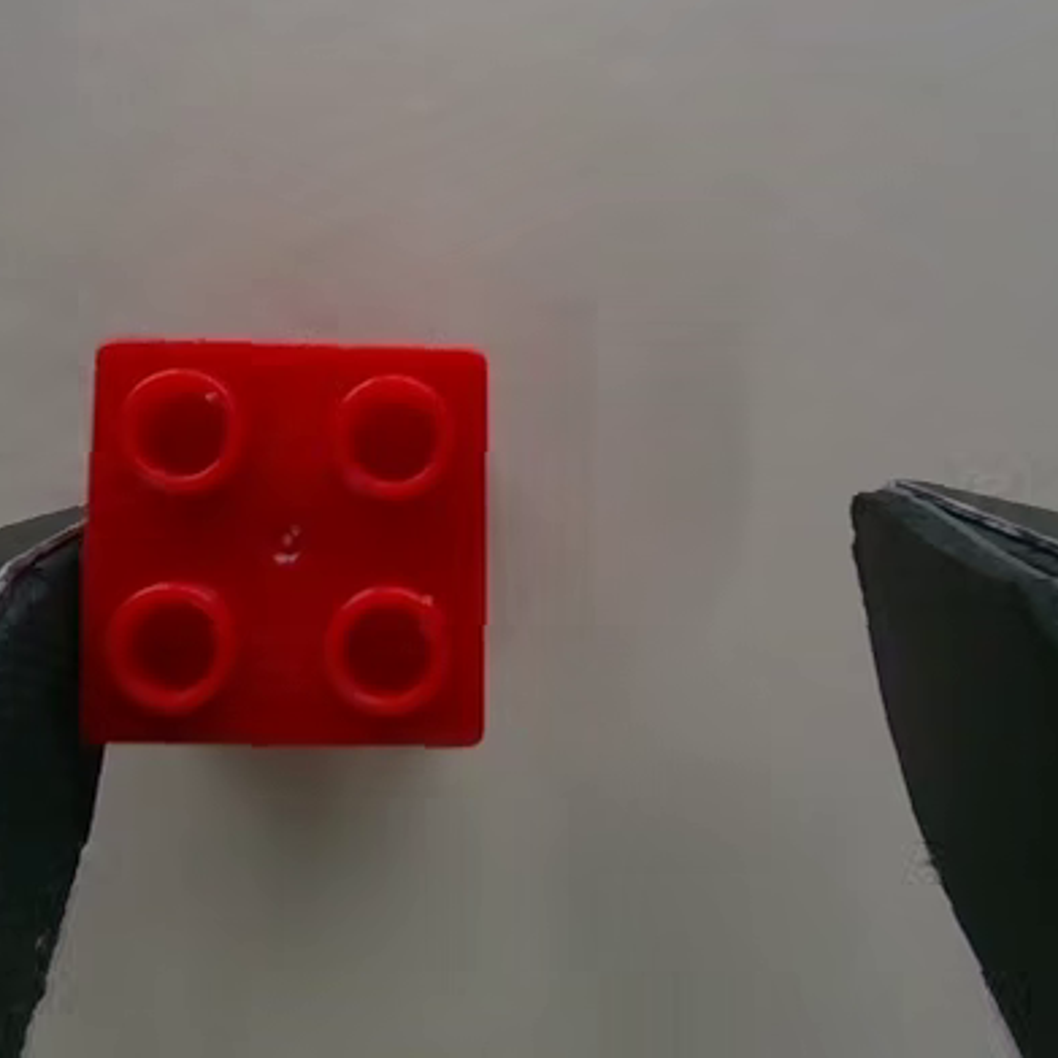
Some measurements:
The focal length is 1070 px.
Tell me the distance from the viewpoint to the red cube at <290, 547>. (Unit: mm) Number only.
85

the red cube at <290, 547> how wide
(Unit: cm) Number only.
3.2

